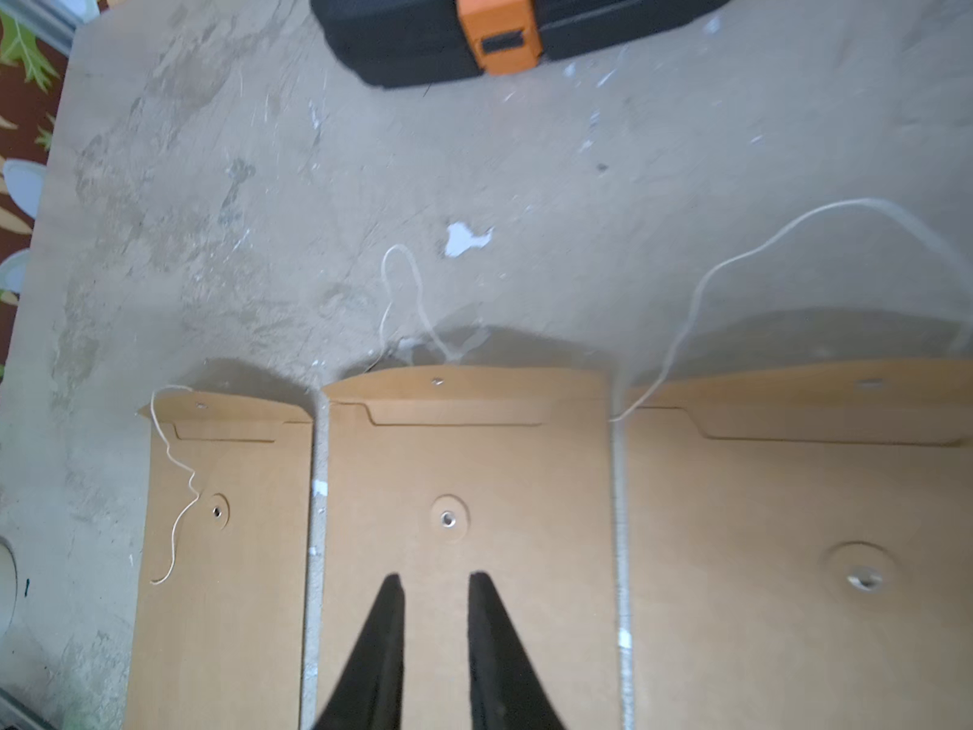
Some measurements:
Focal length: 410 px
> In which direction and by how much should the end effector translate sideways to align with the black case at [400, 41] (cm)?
The side offset from the fingertips to the black case at [400, 41] works out to 2.2 cm left.
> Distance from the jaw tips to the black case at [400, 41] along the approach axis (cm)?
Measured along the approach axis, the fingertips are short of the black case at [400, 41] by 23.9 cm.
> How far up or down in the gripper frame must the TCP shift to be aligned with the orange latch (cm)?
From the hand camera's perspective, the orange latch is offset from the gripper centerline by 14.3 cm up.
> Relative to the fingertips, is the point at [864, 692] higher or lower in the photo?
In the photo, the point at [864, 692] appears lower than the fingertips.
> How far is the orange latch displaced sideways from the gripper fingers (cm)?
Centering the tool tip on the orange latch calls for a sideways translation of 3.3 cm right.
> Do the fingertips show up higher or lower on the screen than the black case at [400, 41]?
In the photo, the fingertips appear lower than the black case at [400, 41].
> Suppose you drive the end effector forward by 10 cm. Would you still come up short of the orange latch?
Yes
